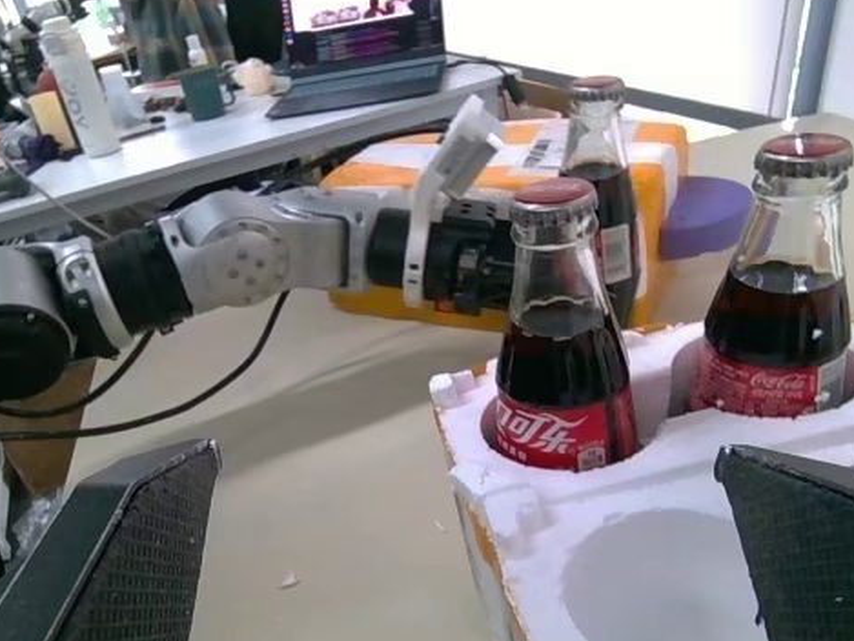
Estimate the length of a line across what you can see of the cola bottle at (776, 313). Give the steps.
Actual span ≈ 9.4 cm
Edge pixels: (764, 415), (798, 135)
Span in the image = √((798 − 764)² + (415 − 135)²) = 282 px
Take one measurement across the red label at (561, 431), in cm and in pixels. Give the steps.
Actual span ≈ 4.8 cm
Edge pixels: (495, 433), (634, 429)
Span in the image = √((634 − 495)² + (433 − 429)²) = 139 px
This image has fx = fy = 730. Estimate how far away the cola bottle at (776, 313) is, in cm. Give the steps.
Depth = focal length × actual span / span in the image = 730 × 9.4 / 282 = 24.3 cm
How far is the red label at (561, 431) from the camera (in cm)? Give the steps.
Depth = focal length × actual span / span in the image = 730 × 4.8 / 139 = 25.2 cm
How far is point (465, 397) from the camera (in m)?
0.294
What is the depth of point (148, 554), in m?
0.075
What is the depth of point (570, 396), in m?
0.243
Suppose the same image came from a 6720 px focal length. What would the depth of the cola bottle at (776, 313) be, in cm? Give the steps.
Depth = focal length × actual span / span in the image = 6720 × 9.4 / 282 = 224.0 cm
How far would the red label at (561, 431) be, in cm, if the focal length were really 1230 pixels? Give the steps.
Depth = focal length × actual span / span in the image = 1230 × 4.8 / 139 = 42.5 cm
